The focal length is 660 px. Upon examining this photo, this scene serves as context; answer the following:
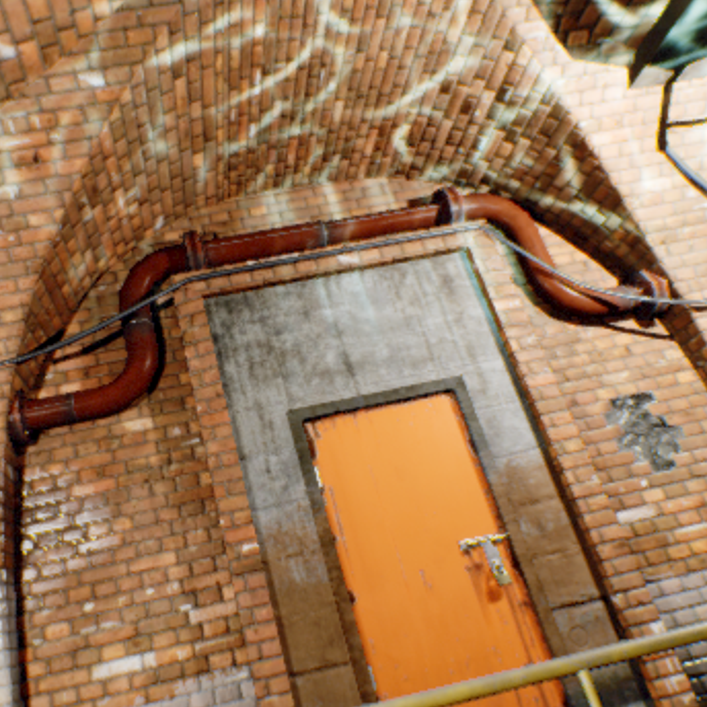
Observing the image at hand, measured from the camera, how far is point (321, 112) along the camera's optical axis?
465 cm

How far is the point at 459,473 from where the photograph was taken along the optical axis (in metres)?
4.52

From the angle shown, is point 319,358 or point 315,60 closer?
point 315,60

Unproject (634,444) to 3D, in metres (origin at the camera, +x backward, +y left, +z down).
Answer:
(-4.91, -1.84, 0.63)

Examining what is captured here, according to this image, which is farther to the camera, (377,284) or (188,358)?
(377,284)

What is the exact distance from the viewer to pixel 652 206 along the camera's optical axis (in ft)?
16.7

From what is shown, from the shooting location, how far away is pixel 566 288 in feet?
16.8

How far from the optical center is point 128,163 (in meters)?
4.09

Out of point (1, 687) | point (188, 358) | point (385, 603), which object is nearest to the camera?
point (1, 687)

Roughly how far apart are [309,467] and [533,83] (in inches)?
114

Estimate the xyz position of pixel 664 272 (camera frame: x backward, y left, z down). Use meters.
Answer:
(-5.15, -2.12, -0.57)

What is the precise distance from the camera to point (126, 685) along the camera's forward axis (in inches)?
144

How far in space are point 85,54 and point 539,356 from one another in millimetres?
3498

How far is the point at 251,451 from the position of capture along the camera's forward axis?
4.29m

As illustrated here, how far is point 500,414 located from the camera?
473cm

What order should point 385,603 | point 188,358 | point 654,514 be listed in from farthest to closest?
1. point 654,514
2. point 188,358
3. point 385,603

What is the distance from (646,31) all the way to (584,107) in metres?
0.51

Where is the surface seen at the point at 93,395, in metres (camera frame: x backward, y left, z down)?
(-4.12, 1.73, 0.28)

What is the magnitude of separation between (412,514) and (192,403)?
5.34 ft

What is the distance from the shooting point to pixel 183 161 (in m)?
4.49

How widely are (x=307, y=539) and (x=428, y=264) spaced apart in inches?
88.9

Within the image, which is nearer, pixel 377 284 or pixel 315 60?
pixel 315 60

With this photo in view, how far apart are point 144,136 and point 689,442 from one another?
4194mm
